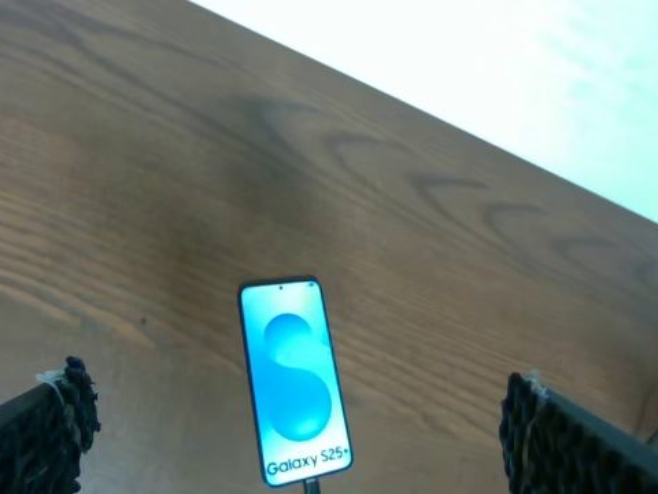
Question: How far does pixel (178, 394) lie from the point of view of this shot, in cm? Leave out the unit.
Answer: 33.3

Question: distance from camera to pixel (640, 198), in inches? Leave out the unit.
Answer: 24.1

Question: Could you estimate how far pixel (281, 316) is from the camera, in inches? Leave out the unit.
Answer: 14.9

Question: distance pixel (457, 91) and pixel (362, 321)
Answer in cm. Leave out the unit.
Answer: 28.5

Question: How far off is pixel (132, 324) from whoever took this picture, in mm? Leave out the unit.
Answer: 337

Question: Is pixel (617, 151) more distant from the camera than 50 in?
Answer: No

